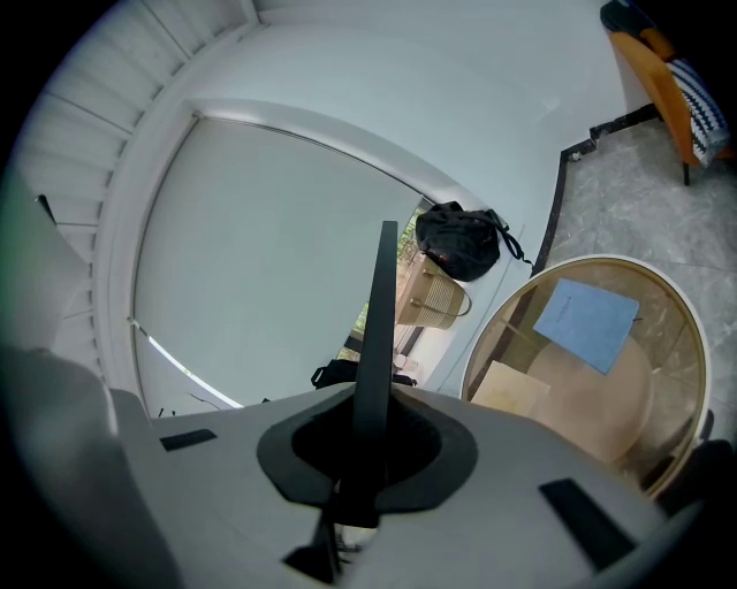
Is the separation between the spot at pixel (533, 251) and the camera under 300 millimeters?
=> Nope.
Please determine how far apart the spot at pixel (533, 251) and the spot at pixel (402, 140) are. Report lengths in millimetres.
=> 886 millimeters.
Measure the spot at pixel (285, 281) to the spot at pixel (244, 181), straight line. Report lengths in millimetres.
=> 668 millimeters.
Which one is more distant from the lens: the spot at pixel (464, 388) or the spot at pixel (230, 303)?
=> The spot at pixel (230, 303).
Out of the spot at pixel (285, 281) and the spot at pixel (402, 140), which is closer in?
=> The spot at pixel (402, 140).
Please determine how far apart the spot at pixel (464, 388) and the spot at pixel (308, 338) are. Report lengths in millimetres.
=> 801 millimeters.
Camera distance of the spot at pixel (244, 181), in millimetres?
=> 791 millimeters.
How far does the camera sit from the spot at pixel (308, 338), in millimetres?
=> 943 millimeters.
